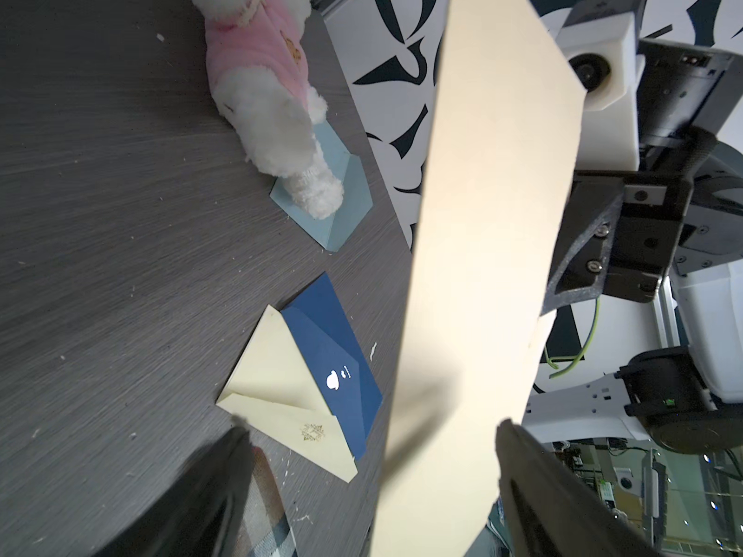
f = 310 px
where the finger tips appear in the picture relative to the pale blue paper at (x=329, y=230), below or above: below
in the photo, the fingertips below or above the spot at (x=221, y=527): above
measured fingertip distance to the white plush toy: 10 inches
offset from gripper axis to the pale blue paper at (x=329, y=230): left 2 inches / down 3 inches
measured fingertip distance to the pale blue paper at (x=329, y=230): 16 inches
